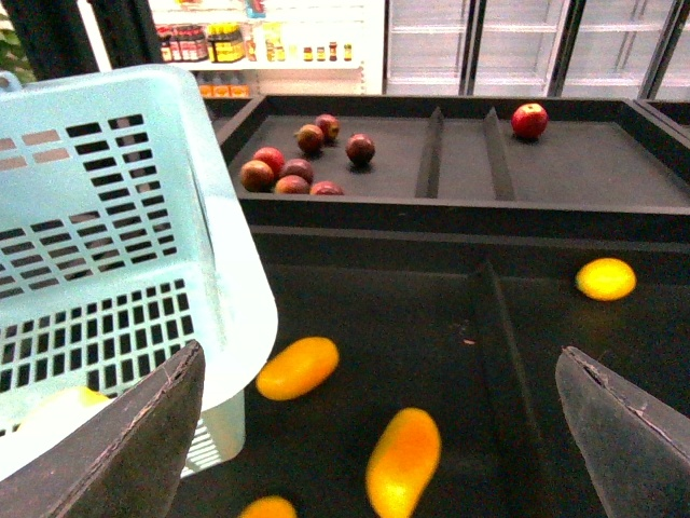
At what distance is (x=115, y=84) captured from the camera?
314 millimetres

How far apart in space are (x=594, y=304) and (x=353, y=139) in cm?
63.1

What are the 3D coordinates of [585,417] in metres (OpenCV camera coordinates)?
(0.051, 0.032, 0.090)

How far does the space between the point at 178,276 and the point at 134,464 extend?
0.38m

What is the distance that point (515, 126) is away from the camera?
1183mm

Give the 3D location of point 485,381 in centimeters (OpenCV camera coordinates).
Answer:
(19.5, 16.3, 59.7)

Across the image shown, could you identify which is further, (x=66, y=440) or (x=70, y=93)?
(x=70, y=93)

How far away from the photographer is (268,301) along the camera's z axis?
0.19m

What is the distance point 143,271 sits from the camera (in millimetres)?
429

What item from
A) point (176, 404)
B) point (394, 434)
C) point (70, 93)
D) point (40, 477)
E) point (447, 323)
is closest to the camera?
point (40, 477)

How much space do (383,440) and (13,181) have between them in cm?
42.3

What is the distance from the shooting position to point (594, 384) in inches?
3.41

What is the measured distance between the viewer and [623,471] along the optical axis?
8.0cm

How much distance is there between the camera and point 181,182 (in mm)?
379

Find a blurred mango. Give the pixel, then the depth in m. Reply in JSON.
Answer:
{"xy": [403, 460], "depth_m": 0.447}

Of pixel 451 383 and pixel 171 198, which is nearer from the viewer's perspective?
pixel 171 198

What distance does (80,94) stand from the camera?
1.017ft

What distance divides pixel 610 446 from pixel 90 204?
40.2 cm
